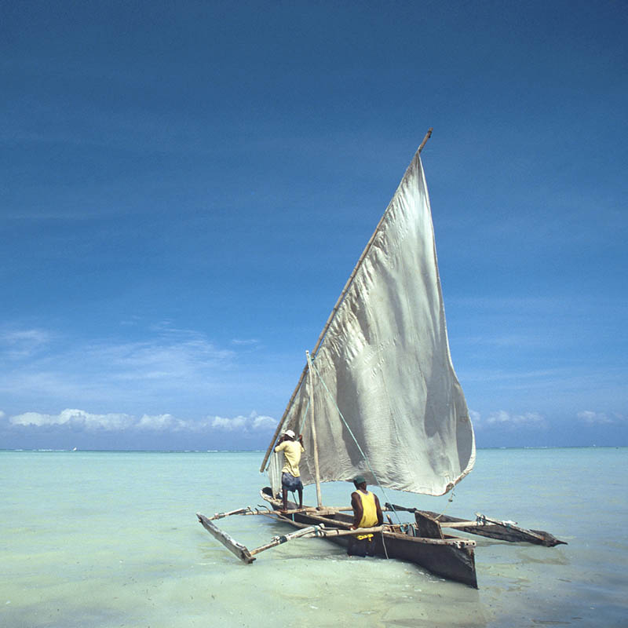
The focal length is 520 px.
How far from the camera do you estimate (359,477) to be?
9.90 metres

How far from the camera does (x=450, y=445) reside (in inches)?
396

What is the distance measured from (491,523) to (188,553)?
6.25 m

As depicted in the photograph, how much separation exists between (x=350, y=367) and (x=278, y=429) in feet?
11.0

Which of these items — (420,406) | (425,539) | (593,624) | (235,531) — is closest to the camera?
(593,624)

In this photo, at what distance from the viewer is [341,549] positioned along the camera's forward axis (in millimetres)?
10820

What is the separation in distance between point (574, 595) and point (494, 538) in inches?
120

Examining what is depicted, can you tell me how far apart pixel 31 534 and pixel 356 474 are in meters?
8.48

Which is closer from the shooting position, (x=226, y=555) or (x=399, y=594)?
(x=399, y=594)

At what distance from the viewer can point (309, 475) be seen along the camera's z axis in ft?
43.7

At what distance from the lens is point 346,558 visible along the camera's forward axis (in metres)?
9.87

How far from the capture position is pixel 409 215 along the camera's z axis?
432 inches

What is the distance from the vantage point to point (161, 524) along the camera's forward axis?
15.0 m

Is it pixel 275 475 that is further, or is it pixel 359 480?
pixel 275 475

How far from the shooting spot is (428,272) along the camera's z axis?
10.5m

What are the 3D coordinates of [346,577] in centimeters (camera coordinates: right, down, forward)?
(54, 434, 865)

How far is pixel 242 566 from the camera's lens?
31.6ft

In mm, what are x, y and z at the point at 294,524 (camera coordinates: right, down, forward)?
(-443, 4852, 12086)

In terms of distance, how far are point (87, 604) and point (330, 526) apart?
5.10m

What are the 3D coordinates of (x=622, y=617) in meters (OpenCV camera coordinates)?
(4.14, 4.07, 7.04)

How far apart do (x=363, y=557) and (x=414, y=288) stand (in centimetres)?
522

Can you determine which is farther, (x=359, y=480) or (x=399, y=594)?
(x=359, y=480)

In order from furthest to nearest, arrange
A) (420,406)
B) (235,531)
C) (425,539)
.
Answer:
(235,531), (420,406), (425,539)
